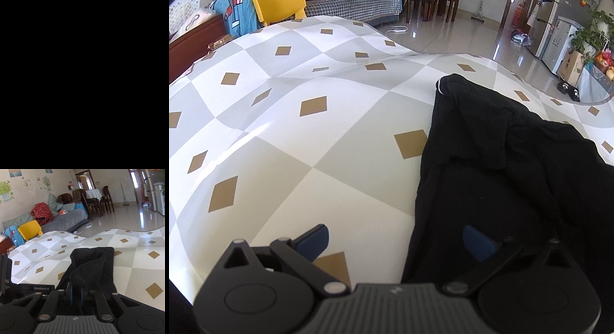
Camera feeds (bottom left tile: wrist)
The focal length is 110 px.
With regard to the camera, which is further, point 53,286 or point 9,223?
point 9,223

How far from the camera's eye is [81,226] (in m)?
2.161

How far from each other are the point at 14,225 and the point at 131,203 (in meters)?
4.607

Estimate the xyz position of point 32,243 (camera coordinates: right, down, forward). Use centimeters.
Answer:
(-46.4, -8.5, 91.3)

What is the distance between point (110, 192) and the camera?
407.4 cm

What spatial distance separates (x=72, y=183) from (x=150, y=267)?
3.973 meters

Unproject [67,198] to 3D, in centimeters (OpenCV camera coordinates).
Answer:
(-33.6, -131.0, 239.5)

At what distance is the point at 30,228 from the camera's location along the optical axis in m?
1.073

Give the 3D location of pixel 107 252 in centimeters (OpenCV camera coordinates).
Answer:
(10.8, 0.3, 45.0)

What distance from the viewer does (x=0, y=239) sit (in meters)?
0.884

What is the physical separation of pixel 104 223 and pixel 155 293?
2.007 m

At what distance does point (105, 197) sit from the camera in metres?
2.875

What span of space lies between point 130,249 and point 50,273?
1.319 ft

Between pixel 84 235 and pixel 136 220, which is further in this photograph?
pixel 136 220

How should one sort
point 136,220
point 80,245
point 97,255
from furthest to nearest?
1. point 136,220
2. point 80,245
3. point 97,255

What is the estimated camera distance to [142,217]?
6.646 ft

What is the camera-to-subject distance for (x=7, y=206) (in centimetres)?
136.5

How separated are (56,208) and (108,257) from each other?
7.253 ft

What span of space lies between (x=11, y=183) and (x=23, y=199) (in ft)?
1.519

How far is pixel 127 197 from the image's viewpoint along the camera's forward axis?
397.2 cm

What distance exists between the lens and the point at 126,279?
0.318m

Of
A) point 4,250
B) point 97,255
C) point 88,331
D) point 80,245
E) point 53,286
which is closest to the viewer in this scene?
point 88,331

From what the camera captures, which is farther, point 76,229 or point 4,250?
point 76,229
